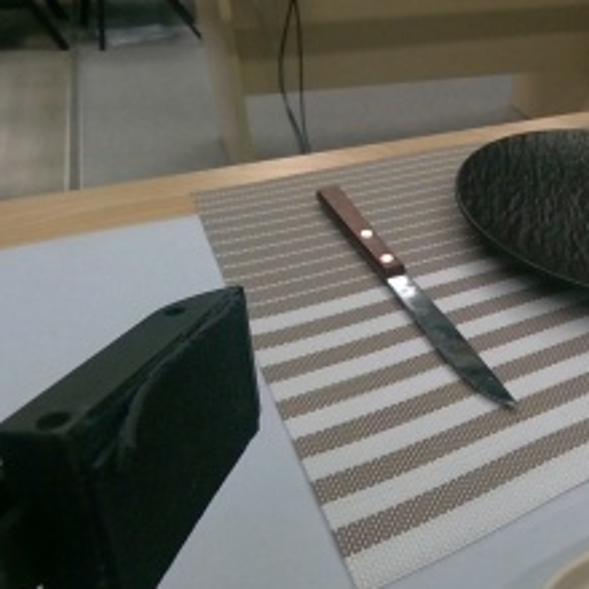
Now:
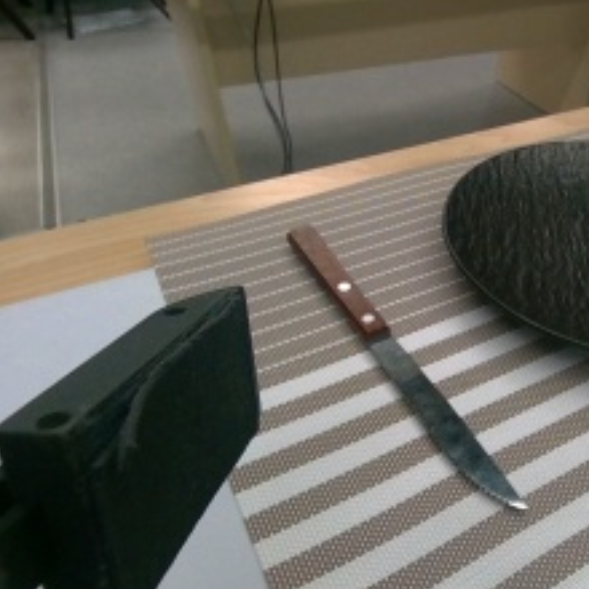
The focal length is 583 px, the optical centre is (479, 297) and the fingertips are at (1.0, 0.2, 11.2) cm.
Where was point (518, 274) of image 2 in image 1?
[520, 231]
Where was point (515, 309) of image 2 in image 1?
[519, 254]
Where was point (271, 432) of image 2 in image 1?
[301, 341]
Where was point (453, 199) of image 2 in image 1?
[465, 169]
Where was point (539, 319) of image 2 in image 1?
[537, 263]
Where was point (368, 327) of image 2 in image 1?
[386, 265]
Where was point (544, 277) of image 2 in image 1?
[544, 235]
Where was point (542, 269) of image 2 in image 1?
[542, 229]
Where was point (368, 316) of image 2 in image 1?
[387, 256]
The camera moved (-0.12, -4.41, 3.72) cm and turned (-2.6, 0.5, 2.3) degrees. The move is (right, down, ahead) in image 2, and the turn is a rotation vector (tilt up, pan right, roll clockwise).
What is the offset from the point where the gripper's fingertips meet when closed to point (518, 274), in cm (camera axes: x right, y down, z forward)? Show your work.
Match in image 1: (520, 231)
Lens distortion: small
Without the rotation = (520, 231) rotated by (2.6, -0.5, -2.3) degrees = (512, 203)
Disparity in y = 203 - 274 = -71 px
Pixels from centre = 203 - 297 = -94 px
Depth = (focal length × move down - pixels from centre × move ahead) / disparity = (583 × (-4.41) - (-94) × 3.72) / (-71) = (-2571.03 - (-349.68)) / (-71) = -2221.35 / (-71) = 31.3 cm
Right of the camera = (x - centre x) × depth / focal length = (518 - 479) × 31.3 / 583 = 2.1 cm
Down from the camera = (y - centre y) × depth / focal length = (274 - 297) × 31.3 / 583 = -1.2 cm
From the fingertips = (right, down, depth) - fingertips = (2.1, -1.2, 31.3) - (1.0, 0.2, 11.2) = (1.1, -1.4, 20.1) cm
Between the fingers? no
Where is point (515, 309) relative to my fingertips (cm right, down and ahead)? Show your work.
Match in image 1: (519, 254)
Lens distortion: small
Without the rotation = (519, 254) rotated by (2.6, -0.5, -2.3) degrees = (512, 226)
Disparity in y = 226 - 309 = -83 px
Pixels from centre = 226 - 297 = -71 px
Depth = (focal length × move down - pixels from centre × move ahead) / disparity = (583 × (-4.41) - (-71) × 3.72) / (-83) = (-2571.03 - (-264.12)) / (-83) = -2306.91 / (-83) = 27.8 cm
Right of the camera = (x - centre x) × depth / focal length = (515 - 479) × 27.8 / 583 = 1.7 cm
Down from the camera = (y - centre y) × depth / focal length = (309 - 297) × 27.8 / 583 = 0.6 cm
From the fingertips = (right, down, depth) - fingertips = (1.7, 0.6, 27.8) - (1.0, 0.2, 11.2) = (0.7, 0.4, 16.6) cm
Between the fingers? no
